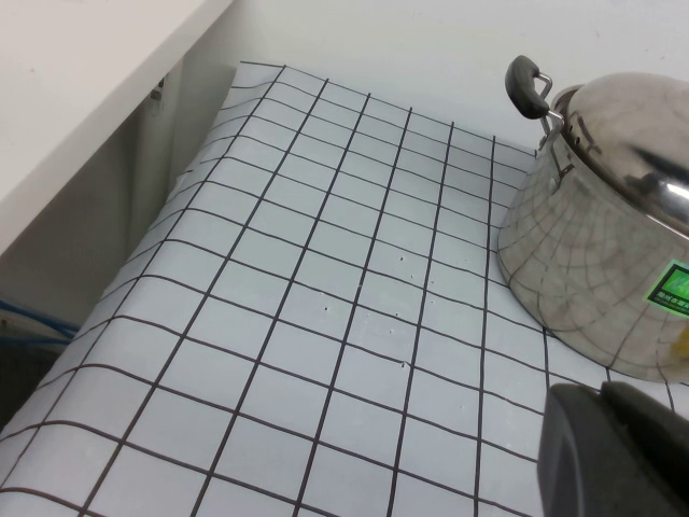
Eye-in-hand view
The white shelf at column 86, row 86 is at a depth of 50 cm.
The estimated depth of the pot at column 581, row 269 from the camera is 48 cm.
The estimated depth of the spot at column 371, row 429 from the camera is 41 cm.
